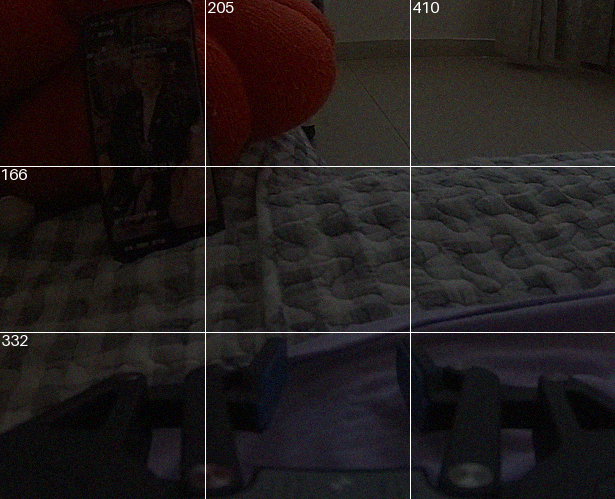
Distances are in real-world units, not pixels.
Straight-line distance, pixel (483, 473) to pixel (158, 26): 11 inches.
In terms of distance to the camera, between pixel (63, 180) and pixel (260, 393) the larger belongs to pixel (63, 180).
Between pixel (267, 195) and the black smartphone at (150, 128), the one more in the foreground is the black smartphone at (150, 128).
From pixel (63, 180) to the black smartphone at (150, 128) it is 4 inches.
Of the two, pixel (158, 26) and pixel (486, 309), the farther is pixel (158, 26).
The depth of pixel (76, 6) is 10 inches.
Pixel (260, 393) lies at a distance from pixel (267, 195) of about 8 inches.
